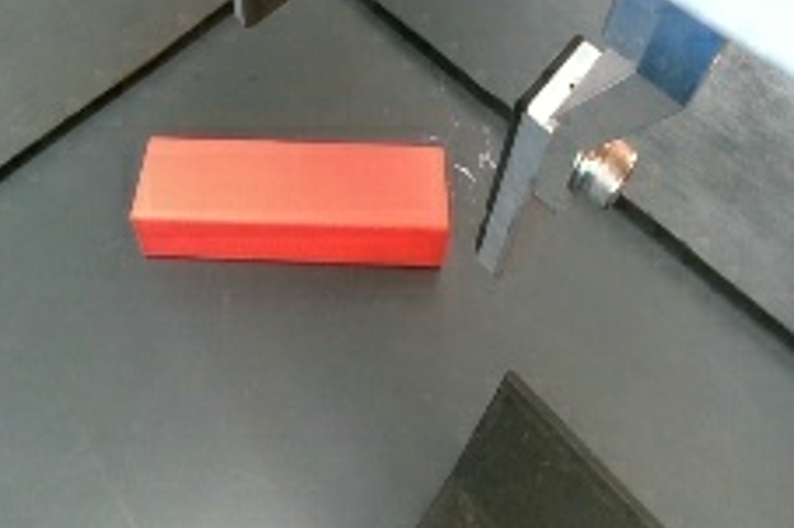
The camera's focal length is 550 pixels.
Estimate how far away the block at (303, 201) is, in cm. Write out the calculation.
Actual span ~ 14.9 cm
Edge pixels: (135, 197), (446, 206)
Span in the image = sqrt((446 - 135)**2 + (206 - 197)**2) = 311 px
Depth = focal length * actual span / span in the image = 550 * 14.9 / 311 = 26.4 cm
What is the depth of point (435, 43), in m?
0.339
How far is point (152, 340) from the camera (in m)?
0.256
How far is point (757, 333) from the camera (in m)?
0.258
